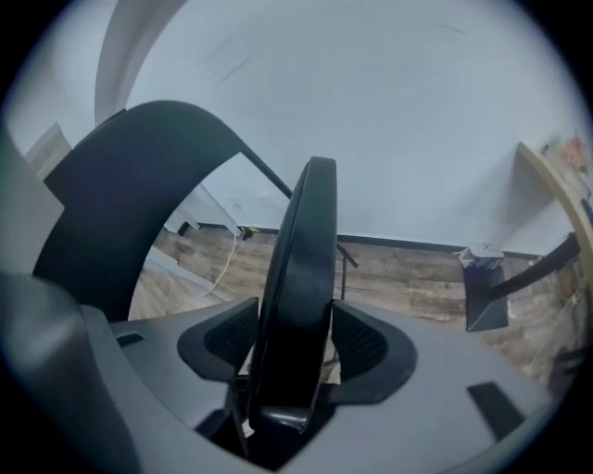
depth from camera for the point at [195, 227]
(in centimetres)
Roughly 151.0cm
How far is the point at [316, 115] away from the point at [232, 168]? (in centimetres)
Roughly 48.9cm
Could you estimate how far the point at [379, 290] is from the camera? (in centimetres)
Roughly 66.9cm
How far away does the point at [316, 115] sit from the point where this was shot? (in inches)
Roughly 14.2in
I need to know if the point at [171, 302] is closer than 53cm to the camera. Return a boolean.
False
